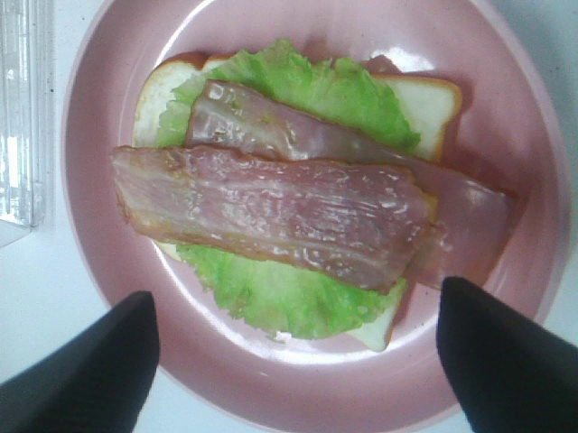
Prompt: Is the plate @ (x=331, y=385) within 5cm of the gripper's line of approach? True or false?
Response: false

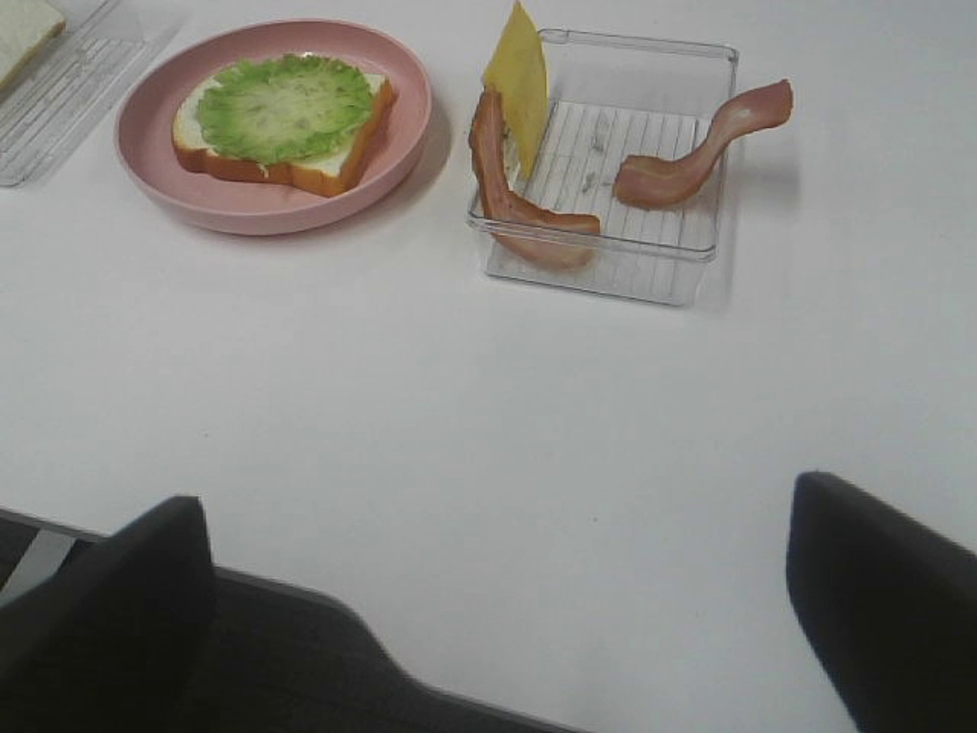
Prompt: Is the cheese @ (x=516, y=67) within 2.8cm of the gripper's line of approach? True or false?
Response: false

